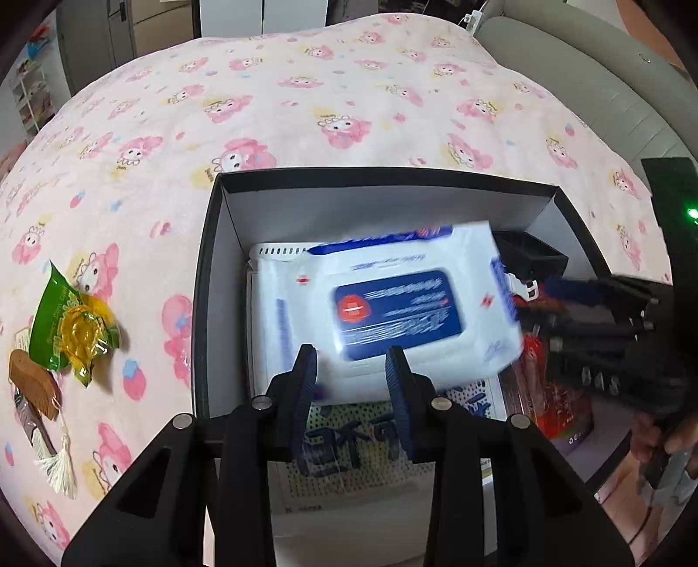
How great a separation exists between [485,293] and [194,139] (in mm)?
378

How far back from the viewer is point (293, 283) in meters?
0.16

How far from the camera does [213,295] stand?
0.12m

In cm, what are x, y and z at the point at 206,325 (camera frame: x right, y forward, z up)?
(-6.2, 10.7, -1.8)

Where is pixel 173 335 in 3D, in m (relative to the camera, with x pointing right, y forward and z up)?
(-0.135, 0.175, -0.040)

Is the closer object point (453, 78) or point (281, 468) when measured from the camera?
point (281, 468)

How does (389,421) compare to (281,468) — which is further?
(389,421)

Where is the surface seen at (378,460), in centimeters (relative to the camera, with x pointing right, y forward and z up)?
(1.9, 13.6, -10.7)

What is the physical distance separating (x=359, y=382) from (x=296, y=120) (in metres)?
0.34

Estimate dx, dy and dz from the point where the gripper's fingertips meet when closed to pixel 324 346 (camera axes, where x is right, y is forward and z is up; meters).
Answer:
(-0.012, 0.015, 0.001)

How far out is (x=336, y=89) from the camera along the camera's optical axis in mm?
388

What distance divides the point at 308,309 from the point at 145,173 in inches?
11.61

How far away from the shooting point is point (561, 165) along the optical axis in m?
0.32

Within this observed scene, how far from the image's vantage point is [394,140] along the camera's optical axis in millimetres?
320

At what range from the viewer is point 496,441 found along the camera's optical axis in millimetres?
61

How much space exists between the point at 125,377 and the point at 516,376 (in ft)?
1.01

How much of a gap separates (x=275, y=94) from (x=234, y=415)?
46.0 cm

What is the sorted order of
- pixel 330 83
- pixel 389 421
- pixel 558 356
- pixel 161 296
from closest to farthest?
1. pixel 558 356
2. pixel 389 421
3. pixel 161 296
4. pixel 330 83

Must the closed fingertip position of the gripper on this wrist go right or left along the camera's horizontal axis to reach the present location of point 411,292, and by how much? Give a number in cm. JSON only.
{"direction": "right", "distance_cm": 3.8}

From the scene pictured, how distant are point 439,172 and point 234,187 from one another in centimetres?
13.2

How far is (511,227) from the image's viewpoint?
0.23m

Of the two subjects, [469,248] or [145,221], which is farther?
[145,221]

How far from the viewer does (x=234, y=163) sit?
262 mm

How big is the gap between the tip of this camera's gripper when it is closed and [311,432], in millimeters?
57

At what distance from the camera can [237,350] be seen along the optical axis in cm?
14.9

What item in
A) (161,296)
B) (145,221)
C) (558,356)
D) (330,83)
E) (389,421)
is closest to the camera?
(558,356)

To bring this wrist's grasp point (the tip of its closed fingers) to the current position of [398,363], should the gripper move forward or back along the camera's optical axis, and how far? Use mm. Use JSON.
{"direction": "back", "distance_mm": 28}
